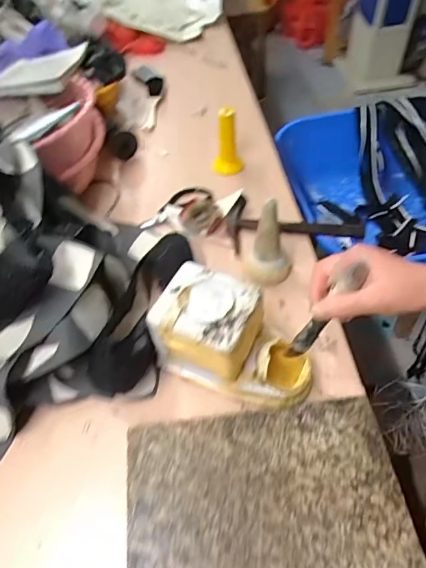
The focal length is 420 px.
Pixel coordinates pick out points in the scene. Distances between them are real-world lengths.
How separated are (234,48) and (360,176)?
0.498 metres

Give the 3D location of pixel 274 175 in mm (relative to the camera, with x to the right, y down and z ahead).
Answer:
(131, -230, 884)

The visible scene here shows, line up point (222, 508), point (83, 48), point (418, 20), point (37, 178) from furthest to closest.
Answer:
point (418, 20) → point (83, 48) → point (37, 178) → point (222, 508)

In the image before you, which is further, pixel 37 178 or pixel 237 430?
pixel 37 178

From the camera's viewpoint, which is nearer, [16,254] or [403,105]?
[16,254]

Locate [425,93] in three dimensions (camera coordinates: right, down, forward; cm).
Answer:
(124.0, -111.2, 243.4)

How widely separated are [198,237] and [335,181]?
59.7cm

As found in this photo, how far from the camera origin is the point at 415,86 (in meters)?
2.410

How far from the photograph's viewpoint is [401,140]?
1107 millimetres

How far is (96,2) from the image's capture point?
3.857 ft

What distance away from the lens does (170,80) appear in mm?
1057

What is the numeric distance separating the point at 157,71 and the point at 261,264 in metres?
0.715

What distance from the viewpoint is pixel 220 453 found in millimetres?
489

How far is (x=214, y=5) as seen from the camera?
4.081ft

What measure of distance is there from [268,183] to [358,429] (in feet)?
1.788

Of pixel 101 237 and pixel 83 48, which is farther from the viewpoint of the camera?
pixel 83 48

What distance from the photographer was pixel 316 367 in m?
0.572

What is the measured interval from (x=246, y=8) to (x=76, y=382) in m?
2.345

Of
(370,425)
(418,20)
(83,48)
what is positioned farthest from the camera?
(418,20)

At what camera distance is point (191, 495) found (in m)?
0.462

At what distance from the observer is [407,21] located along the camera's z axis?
2263mm

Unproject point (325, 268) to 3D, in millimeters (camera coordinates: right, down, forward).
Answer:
(116, -16, 428)

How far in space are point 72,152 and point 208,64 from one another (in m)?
0.609
